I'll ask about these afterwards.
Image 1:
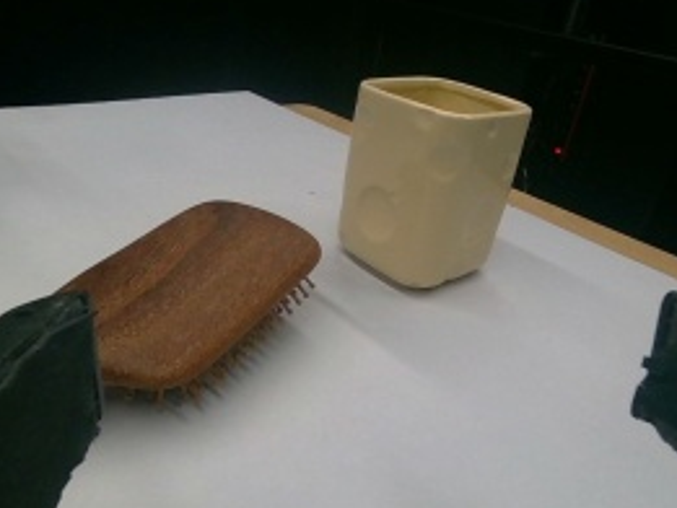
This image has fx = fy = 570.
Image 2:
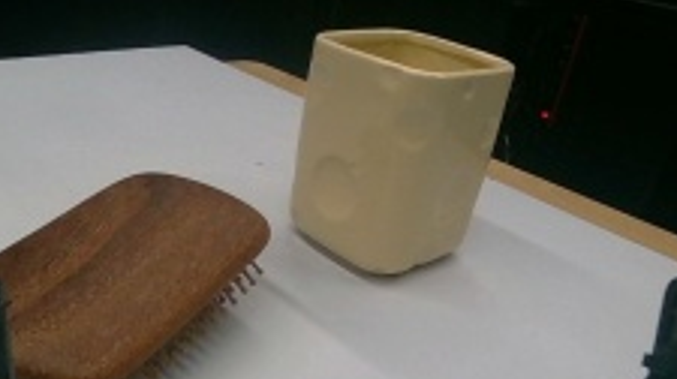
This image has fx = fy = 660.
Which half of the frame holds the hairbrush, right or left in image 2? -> left
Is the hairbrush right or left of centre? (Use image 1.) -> left
